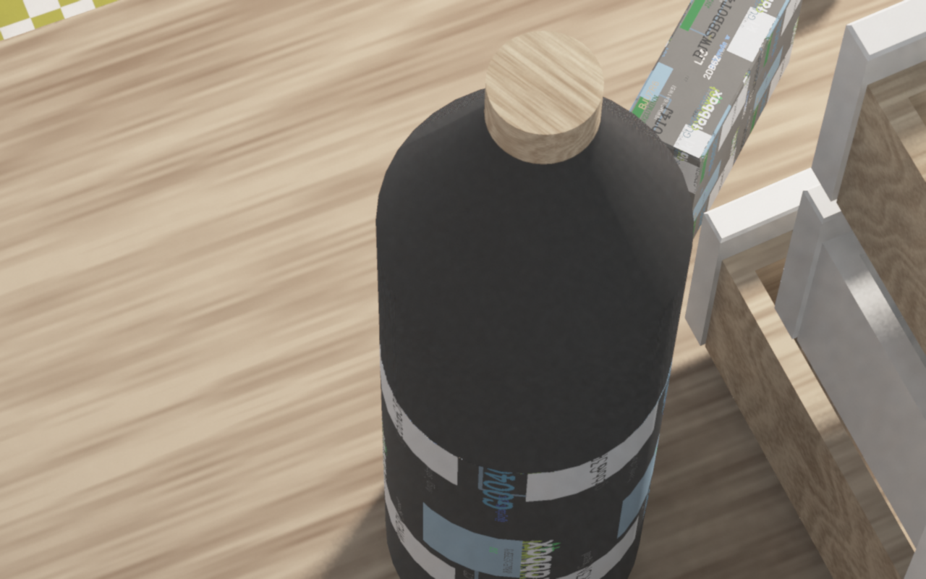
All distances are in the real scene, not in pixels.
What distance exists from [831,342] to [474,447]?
0.123 meters

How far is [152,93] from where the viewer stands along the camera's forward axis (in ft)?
3.716

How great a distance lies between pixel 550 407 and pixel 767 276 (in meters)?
0.186

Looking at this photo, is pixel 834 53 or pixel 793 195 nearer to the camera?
pixel 793 195

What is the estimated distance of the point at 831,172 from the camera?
0.871 metres

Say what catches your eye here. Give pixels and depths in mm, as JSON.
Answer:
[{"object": "bottle", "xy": [527, 323], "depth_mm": 824}]

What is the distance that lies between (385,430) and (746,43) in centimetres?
20.3

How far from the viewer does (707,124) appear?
1.045 meters

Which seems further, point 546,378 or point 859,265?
point 859,265

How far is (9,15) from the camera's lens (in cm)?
197.4

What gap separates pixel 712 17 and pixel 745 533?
17.8 cm

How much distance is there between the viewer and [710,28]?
106.1 cm

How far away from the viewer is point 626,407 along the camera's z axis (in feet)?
2.898

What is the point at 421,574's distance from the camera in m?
1.020

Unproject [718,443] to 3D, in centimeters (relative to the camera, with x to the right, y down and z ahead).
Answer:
(8.9, 5.4, 107.6)

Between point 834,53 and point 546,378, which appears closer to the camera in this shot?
point 546,378

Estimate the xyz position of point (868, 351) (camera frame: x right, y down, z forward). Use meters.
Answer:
(0.120, 0.018, 0.910)

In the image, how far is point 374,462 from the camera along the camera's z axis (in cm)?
107.1
